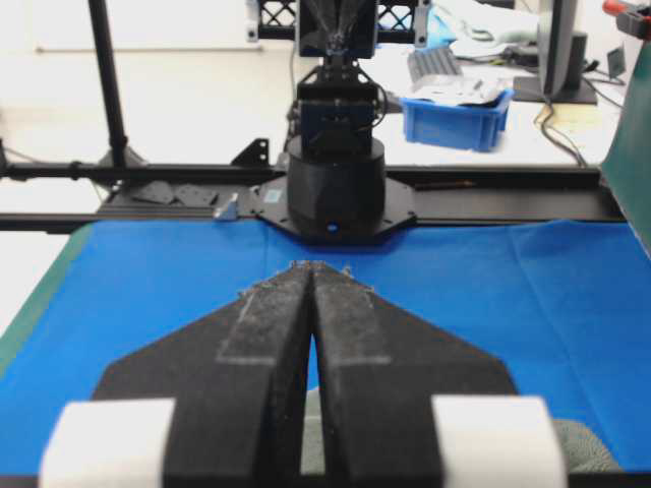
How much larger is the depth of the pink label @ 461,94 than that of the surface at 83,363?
no pink label in this image
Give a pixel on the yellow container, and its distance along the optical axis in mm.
yellow container not visible
The blue bin and the surface at 434,291: which of them is farther from the lens?
the blue bin
